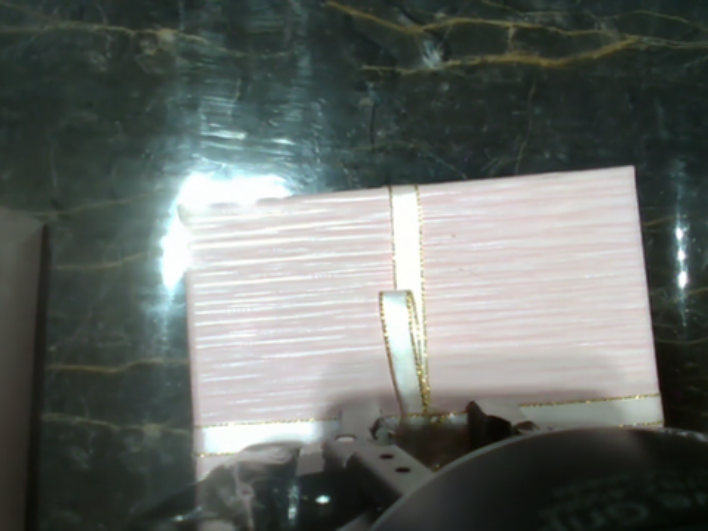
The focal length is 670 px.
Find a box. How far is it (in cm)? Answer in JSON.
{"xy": [524, 245], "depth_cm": 18.9}
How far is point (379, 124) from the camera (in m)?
0.253
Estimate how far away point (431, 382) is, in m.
0.186
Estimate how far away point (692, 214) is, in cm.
25.2
